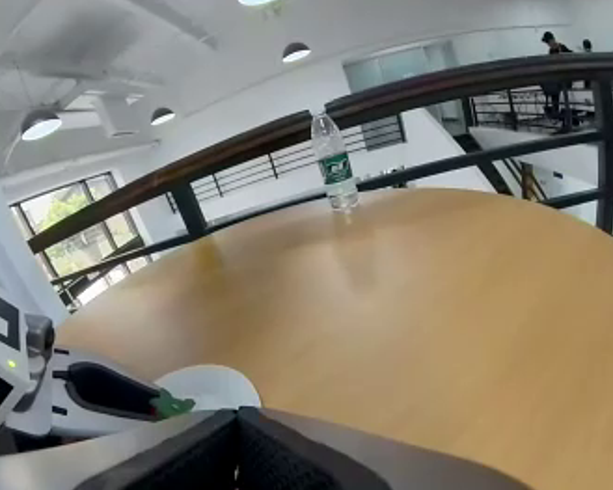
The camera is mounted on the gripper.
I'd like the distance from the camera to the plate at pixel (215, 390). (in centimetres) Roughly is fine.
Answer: Estimated at 23 centimetres.
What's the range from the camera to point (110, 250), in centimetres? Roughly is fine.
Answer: 509 centimetres from the camera.
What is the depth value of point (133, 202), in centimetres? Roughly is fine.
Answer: I'd say 81 centimetres.
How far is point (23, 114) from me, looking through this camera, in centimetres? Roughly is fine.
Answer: Looks like 279 centimetres.
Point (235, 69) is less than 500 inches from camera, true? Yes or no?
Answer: yes
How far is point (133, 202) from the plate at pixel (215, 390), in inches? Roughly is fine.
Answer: About 32 inches, straight-line.
